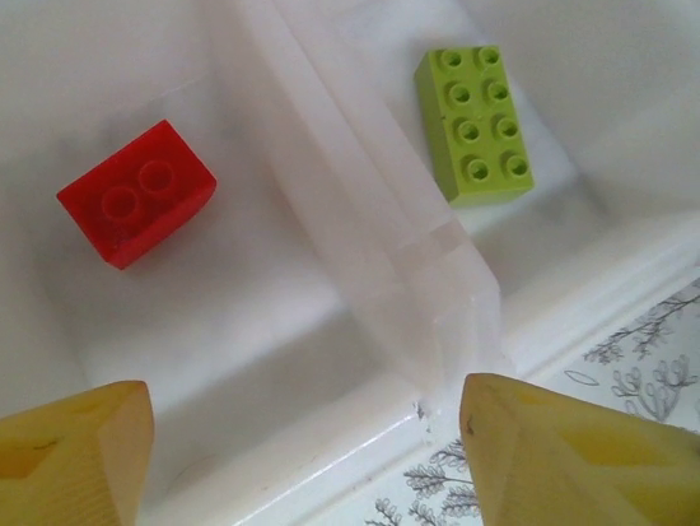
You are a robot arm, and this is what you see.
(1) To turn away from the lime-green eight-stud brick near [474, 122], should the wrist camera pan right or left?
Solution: left
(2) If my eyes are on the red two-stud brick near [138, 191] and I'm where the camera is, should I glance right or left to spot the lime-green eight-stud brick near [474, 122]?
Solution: right
